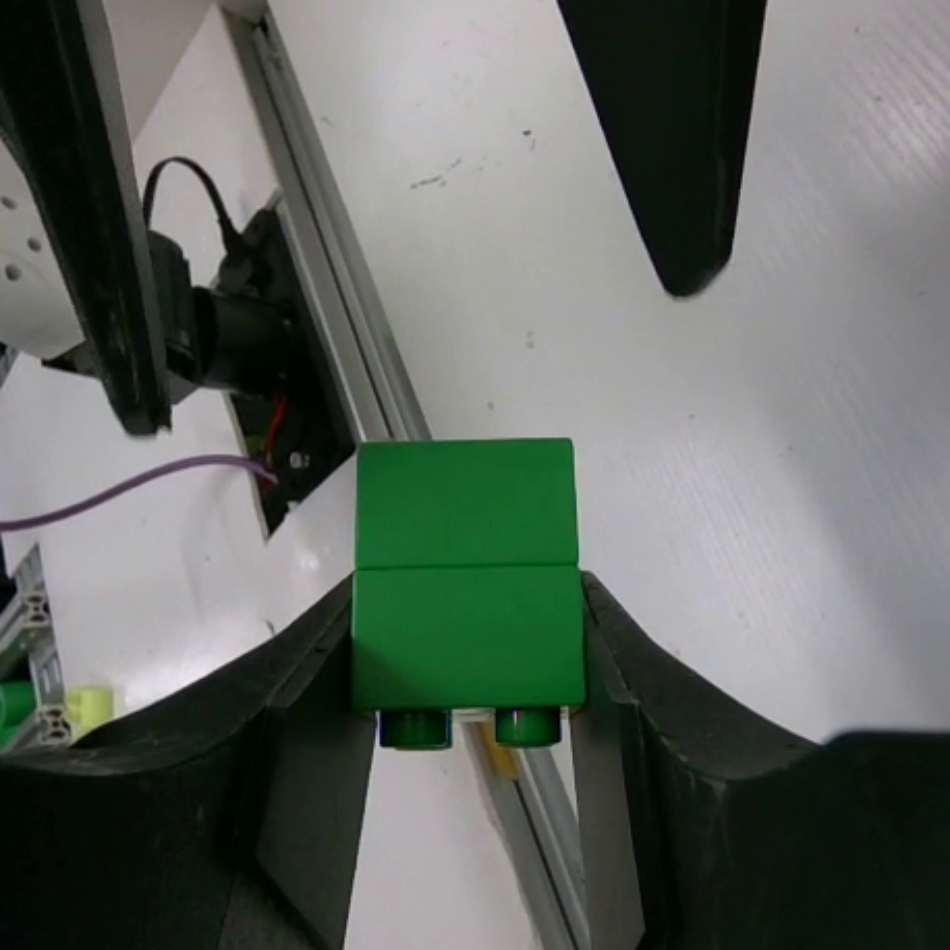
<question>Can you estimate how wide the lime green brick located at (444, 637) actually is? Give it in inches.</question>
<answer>I'd say 0.7 inches.</answer>
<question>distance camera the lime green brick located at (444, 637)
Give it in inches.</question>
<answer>Close to 4.3 inches.</answer>
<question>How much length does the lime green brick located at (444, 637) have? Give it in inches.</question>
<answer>Best guess, 1.2 inches.</answer>
